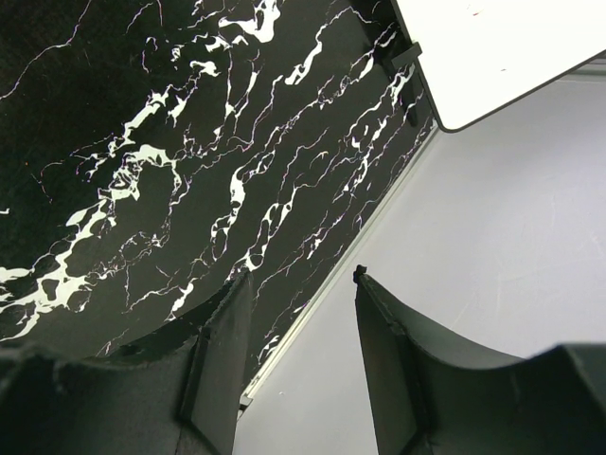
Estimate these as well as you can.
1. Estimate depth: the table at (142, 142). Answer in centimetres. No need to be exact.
About 27 centimetres
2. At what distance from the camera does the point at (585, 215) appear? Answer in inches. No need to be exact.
About 17 inches
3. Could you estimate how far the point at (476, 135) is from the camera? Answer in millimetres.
About 558 millimetres
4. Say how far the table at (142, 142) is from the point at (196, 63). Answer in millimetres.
About 71 millimetres
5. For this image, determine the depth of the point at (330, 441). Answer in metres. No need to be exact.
About 0.44 metres
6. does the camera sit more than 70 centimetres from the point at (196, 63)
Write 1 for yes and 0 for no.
0
